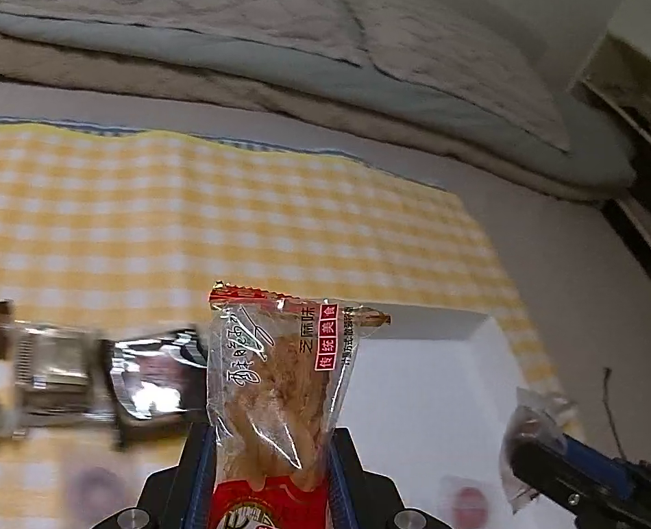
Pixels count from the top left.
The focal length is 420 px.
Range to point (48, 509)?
~0.208 metres.
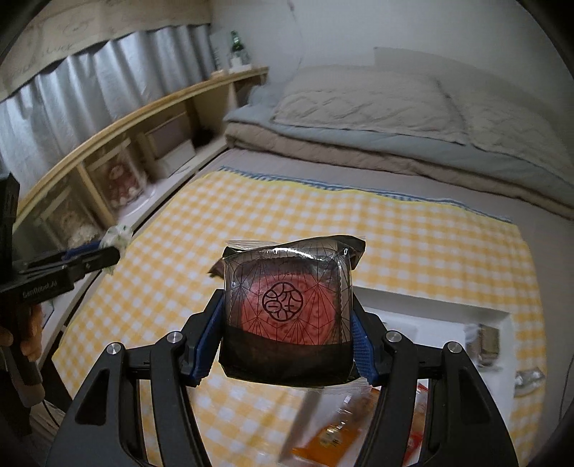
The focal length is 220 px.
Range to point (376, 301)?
~0.304 metres.
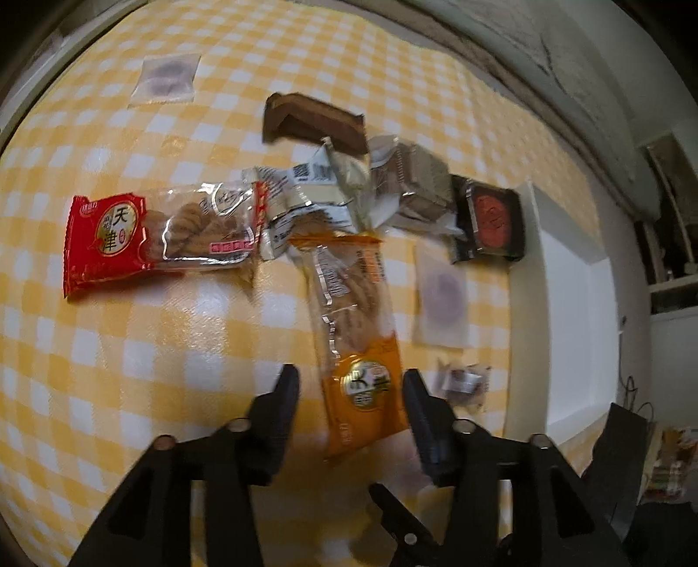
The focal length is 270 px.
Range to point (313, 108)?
~0.199 metres.
